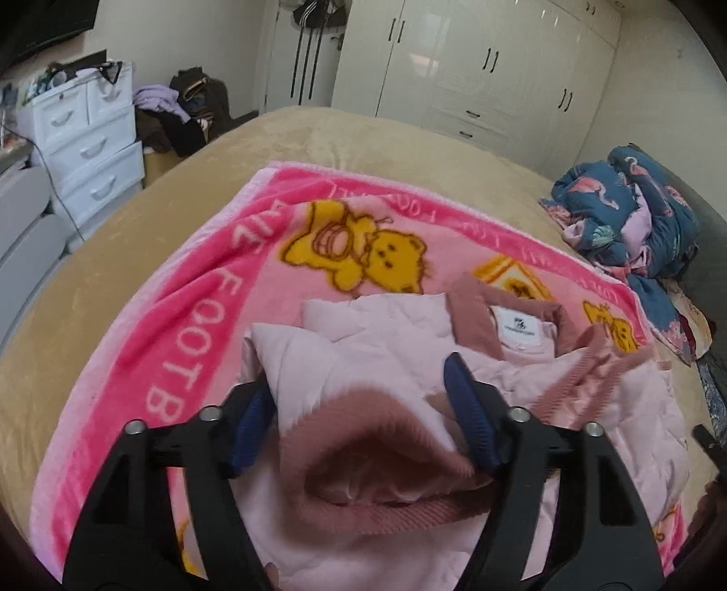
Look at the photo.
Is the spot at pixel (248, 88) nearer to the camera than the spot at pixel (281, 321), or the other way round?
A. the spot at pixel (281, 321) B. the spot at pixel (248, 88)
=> A.
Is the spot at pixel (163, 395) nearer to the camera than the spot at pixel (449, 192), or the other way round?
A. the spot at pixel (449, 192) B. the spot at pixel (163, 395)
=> B.
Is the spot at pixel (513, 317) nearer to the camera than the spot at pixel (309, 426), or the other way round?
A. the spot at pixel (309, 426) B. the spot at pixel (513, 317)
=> A.
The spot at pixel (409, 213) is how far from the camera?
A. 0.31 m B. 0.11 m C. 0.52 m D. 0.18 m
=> C.
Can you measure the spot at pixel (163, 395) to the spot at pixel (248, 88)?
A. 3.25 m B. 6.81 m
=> A.
